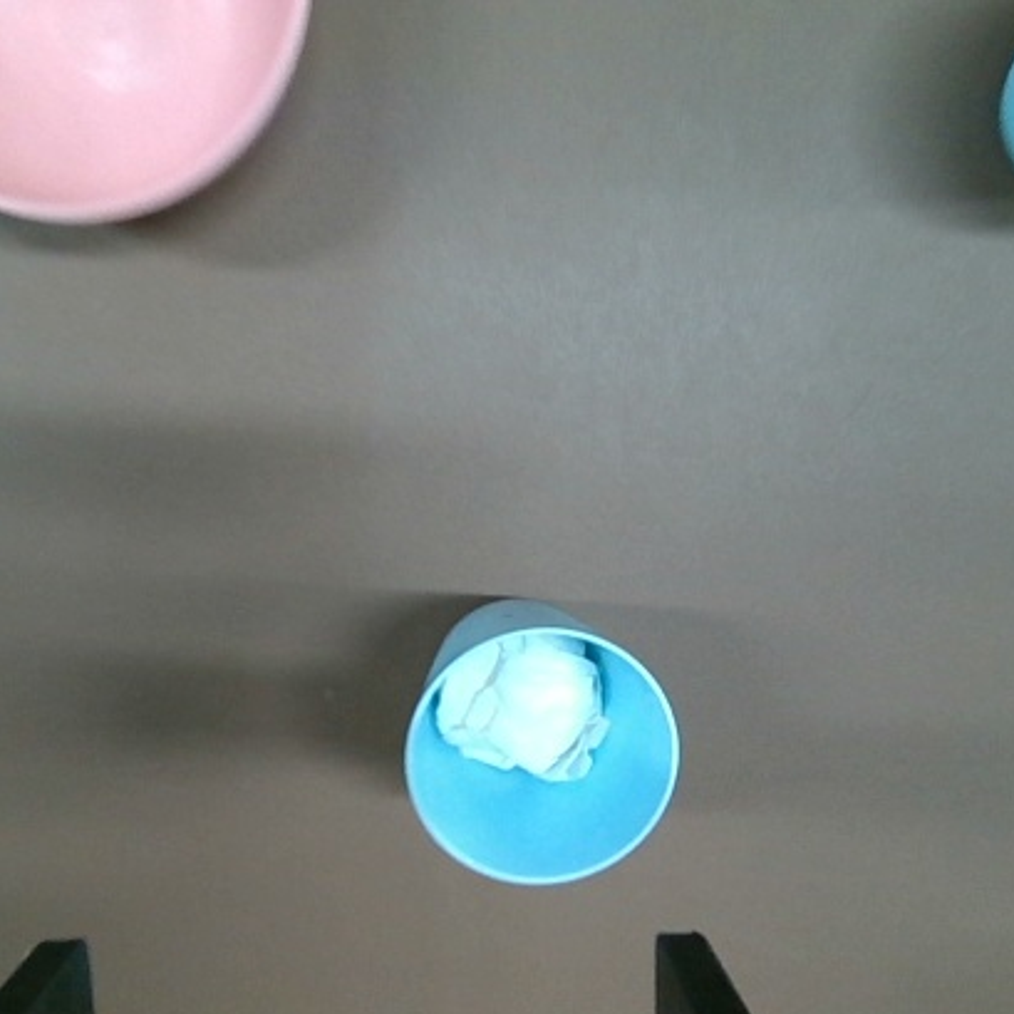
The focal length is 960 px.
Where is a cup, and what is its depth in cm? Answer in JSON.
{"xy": [519, 829], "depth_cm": 30.1}
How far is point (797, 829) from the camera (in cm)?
36.0
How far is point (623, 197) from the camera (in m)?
0.309
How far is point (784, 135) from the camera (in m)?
0.305
